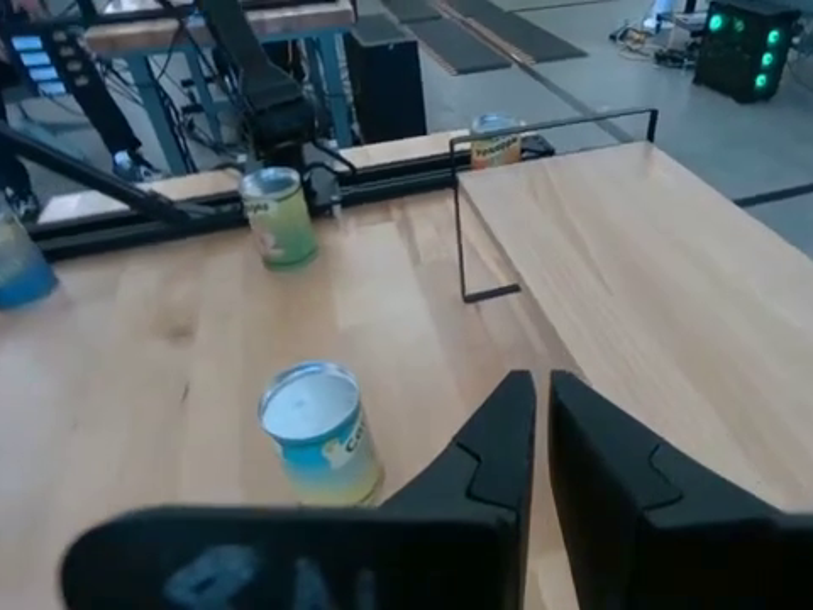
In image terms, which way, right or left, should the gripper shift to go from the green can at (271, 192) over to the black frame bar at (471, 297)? right
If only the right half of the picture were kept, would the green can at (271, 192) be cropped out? yes
